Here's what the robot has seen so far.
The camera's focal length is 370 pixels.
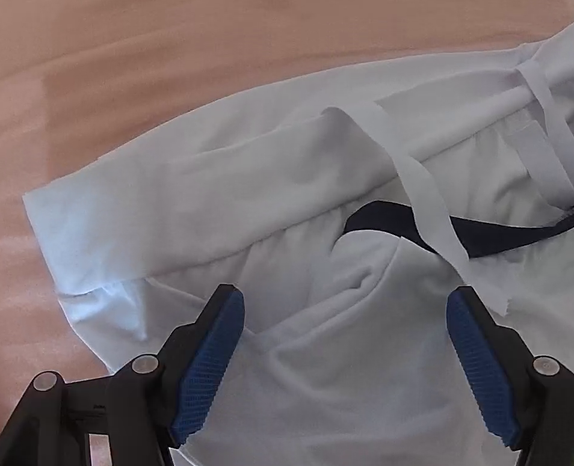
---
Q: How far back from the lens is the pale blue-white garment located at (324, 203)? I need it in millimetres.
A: 134 mm
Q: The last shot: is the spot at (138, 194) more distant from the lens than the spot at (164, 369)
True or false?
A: True
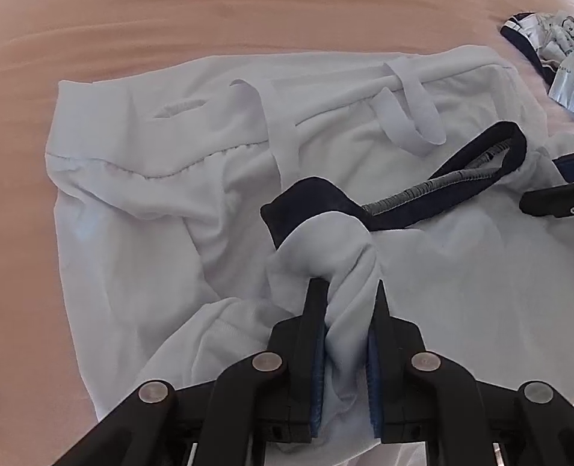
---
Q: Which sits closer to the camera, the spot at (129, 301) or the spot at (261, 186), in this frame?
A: The spot at (129, 301)
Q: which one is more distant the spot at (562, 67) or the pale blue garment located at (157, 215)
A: The spot at (562, 67)
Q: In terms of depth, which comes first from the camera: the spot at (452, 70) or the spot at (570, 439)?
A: The spot at (570, 439)
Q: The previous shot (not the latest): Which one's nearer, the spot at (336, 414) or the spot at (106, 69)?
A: The spot at (336, 414)
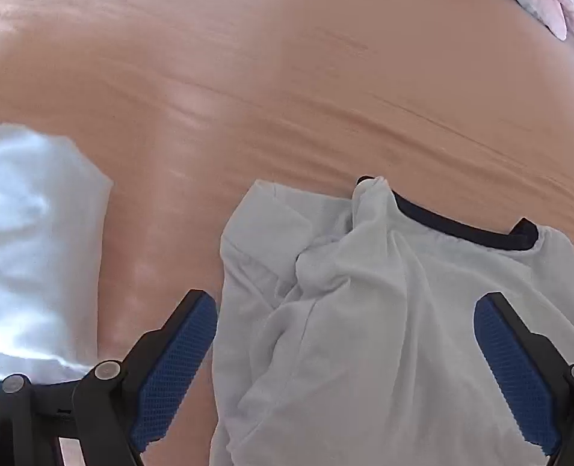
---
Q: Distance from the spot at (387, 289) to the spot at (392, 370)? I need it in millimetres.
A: 48 mm
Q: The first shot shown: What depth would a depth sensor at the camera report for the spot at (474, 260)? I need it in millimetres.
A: 133 mm
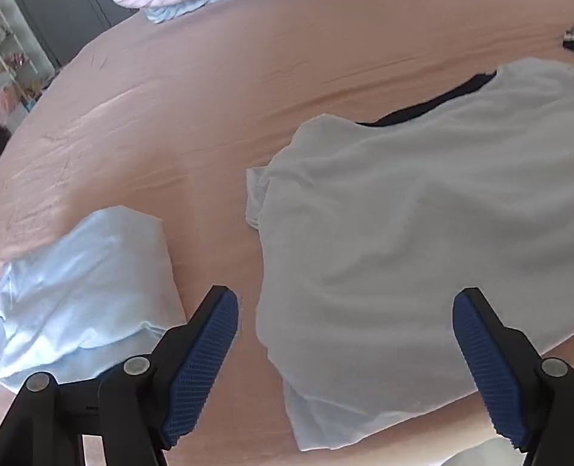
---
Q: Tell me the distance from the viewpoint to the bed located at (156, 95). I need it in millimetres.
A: 558 mm
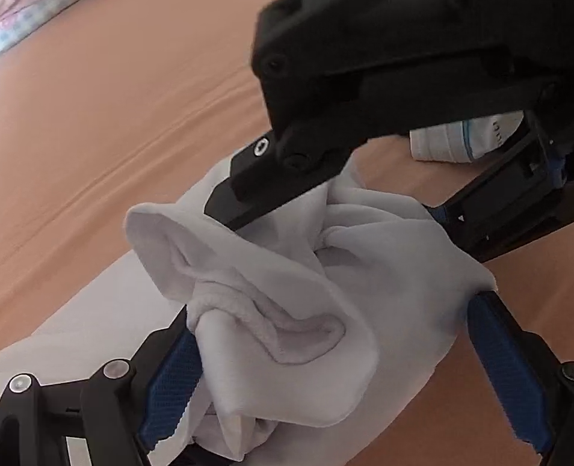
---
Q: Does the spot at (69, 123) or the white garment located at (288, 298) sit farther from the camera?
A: The spot at (69, 123)
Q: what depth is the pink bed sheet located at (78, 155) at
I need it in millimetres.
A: 280 mm
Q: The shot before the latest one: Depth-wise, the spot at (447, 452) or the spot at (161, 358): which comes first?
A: The spot at (161, 358)
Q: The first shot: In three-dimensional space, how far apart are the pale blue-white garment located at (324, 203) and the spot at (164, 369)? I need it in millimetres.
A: 81 mm
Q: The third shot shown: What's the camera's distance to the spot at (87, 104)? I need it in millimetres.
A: 249 mm
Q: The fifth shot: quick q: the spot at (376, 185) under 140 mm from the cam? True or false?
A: False
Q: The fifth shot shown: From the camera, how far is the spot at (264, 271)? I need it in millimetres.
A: 107 mm
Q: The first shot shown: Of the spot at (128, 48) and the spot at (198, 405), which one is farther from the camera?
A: The spot at (128, 48)
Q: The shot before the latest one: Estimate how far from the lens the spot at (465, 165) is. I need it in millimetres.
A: 229 mm
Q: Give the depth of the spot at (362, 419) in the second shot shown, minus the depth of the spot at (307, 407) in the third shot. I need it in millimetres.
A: -83 mm
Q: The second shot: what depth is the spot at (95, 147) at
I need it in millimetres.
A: 165 mm
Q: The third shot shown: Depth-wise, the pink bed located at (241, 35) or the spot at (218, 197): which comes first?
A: The spot at (218, 197)
